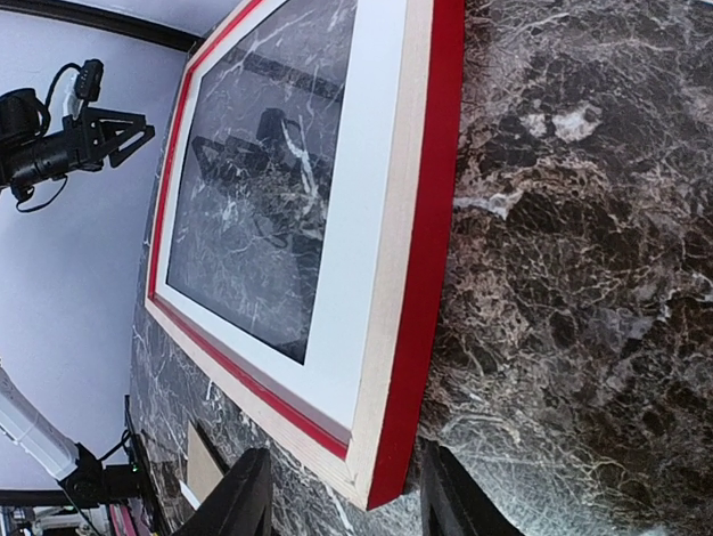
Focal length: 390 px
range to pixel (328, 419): 18 cm
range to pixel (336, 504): 17 cm
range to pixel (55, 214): 54 cm
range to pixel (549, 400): 10 cm
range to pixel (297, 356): 21 cm
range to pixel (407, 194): 13 cm
